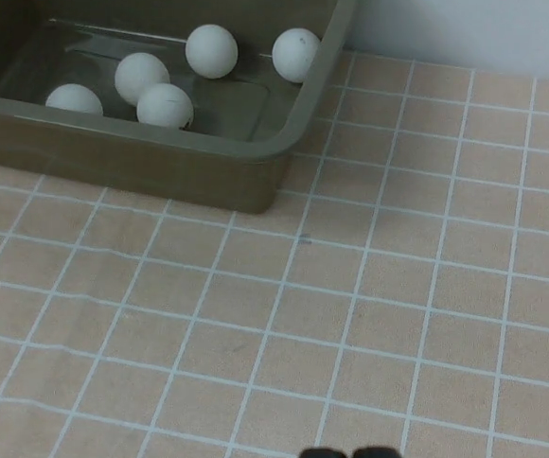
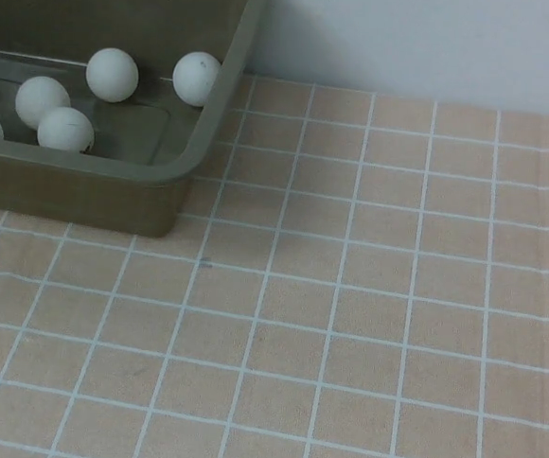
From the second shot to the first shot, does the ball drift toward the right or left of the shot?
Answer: Right.
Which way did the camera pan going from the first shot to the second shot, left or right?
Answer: Right.
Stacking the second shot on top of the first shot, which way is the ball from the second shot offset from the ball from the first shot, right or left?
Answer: Left.
